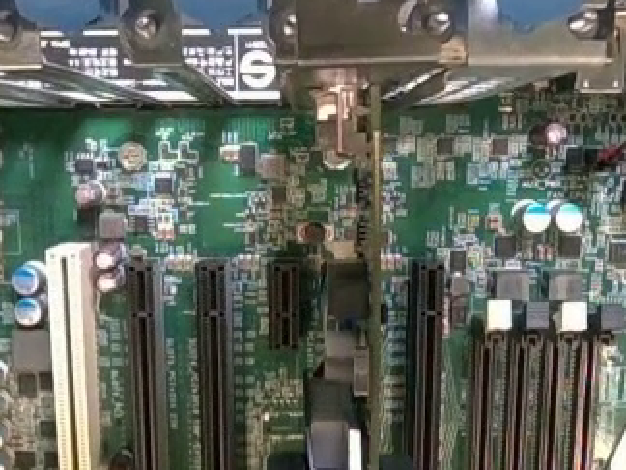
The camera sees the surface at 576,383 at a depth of 8.8in.
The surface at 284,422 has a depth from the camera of 8.9in.
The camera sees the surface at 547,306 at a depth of 8.2in.
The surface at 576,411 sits 8.9in from the camera.
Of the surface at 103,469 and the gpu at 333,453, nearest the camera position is the gpu at 333,453.
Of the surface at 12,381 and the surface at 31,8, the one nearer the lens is the surface at 31,8.
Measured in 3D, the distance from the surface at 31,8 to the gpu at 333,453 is 3.6in.
